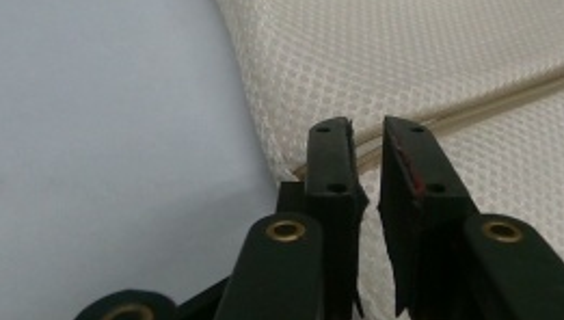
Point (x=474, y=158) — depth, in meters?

0.157 m

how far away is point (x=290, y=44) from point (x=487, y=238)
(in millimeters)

109 mm

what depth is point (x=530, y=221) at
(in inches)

5.8 in

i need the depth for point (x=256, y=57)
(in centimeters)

15.7 cm

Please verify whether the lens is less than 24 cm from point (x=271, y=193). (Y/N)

Y

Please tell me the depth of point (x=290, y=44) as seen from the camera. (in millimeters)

161 mm

